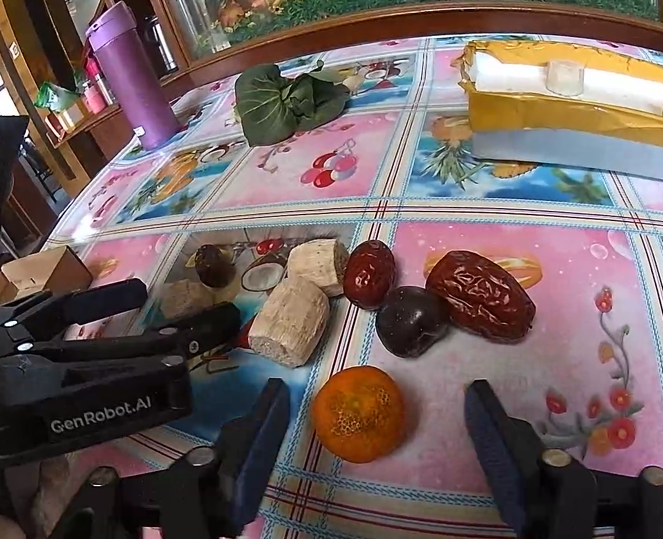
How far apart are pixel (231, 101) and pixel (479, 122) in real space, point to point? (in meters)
0.389m.

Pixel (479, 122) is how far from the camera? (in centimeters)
18.7cm.

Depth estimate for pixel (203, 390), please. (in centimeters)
15.6cm.

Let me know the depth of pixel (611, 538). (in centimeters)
6.5cm.

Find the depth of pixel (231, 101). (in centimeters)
46.2cm.

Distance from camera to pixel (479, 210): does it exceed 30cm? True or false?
False.

